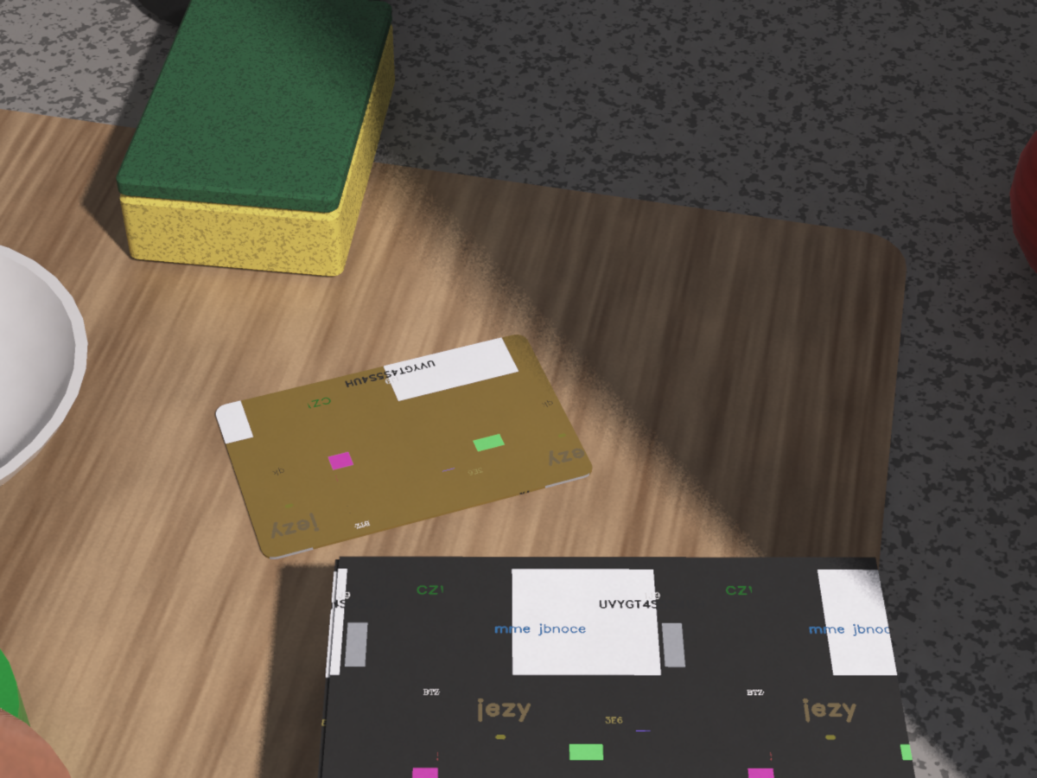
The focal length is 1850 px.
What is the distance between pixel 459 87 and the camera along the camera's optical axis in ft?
1.909

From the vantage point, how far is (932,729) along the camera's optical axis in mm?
417

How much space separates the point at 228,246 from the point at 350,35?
0.264 feet

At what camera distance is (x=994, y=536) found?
456 mm

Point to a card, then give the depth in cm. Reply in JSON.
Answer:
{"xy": [398, 445], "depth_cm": 47.3}

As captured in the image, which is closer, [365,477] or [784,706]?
[784,706]

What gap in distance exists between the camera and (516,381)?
1.607ft

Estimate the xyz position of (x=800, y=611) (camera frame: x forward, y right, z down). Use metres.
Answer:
(0.401, 0.061, 0.048)

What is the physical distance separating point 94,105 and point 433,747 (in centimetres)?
27.9

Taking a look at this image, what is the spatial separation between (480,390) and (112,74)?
0.600ft

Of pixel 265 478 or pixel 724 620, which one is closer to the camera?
pixel 724 620

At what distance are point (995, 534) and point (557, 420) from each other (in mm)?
113

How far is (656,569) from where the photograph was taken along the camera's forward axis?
0.409 m

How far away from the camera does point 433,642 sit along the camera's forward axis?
1.294 feet

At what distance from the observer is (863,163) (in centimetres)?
55.8

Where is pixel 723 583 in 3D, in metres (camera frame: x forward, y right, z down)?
(0.406, 0.045, 0.043)

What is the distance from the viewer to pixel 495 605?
0.402m
